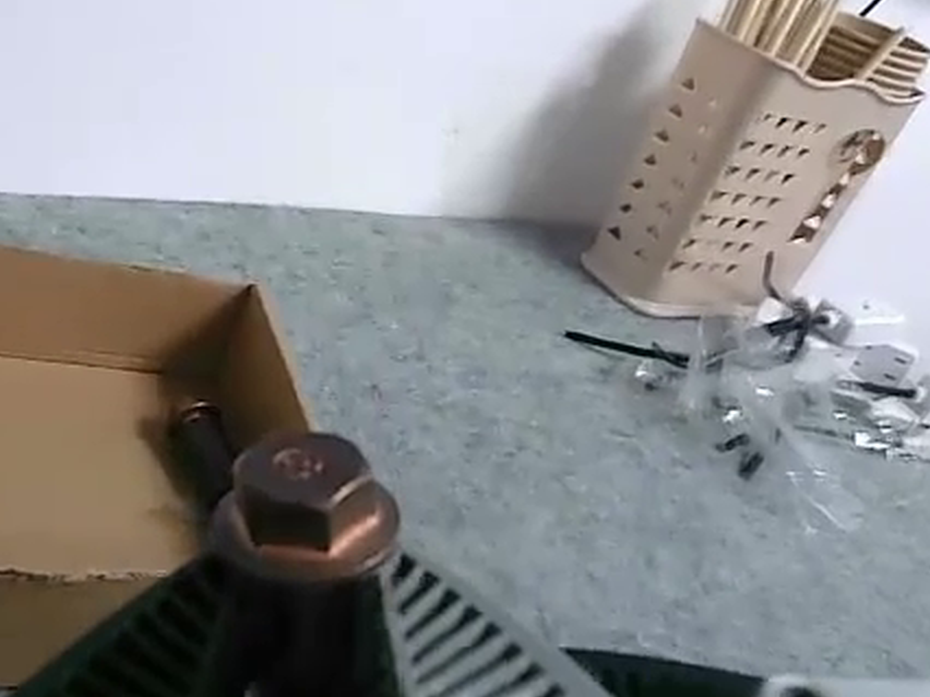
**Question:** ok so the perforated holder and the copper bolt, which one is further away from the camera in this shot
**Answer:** perforated holder

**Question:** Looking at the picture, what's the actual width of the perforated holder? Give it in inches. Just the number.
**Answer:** 5.2

